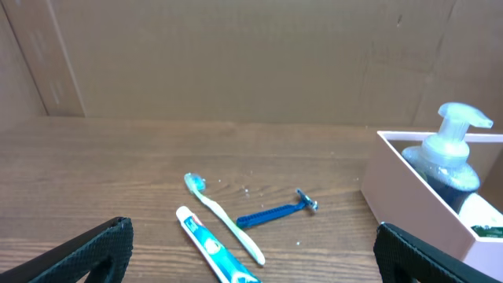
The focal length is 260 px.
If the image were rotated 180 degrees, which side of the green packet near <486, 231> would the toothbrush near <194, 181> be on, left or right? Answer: right
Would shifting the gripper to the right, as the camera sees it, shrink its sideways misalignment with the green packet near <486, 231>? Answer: yes
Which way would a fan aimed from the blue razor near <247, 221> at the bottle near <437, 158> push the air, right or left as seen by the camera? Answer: right
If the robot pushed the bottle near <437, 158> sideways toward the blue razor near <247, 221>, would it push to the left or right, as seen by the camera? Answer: left
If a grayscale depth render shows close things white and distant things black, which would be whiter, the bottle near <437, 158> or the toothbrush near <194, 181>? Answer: the bottle
